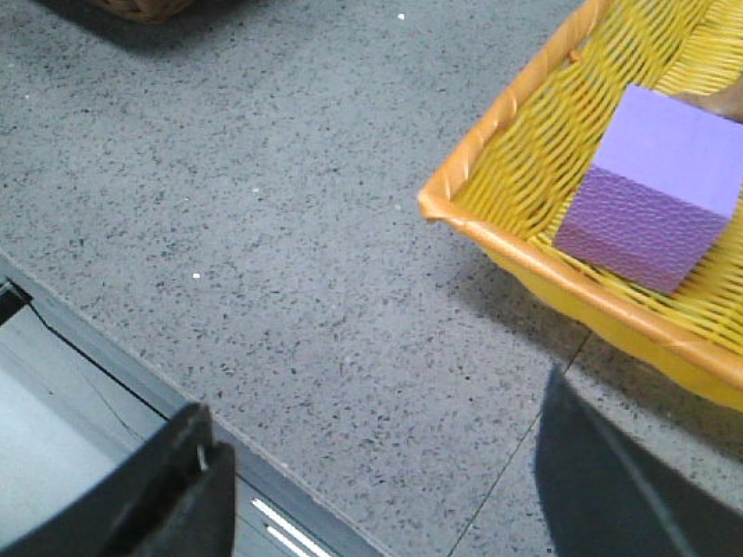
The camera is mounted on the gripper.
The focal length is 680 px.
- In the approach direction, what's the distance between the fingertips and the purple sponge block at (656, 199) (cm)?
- 18.1 cm in the pointing direction.
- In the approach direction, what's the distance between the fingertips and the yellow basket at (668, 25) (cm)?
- 35.1 cm in the pointing direction.
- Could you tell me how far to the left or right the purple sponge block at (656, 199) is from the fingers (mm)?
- My estimate is 117 mm right.
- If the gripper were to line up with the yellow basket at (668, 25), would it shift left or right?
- Looks like right.
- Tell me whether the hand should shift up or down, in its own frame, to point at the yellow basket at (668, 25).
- It's up in the gripper's frame.
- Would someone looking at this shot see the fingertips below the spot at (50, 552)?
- No.
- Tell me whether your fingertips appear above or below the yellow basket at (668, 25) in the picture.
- The fingertips appear below the yellow basket at (668, 25) in the picture.
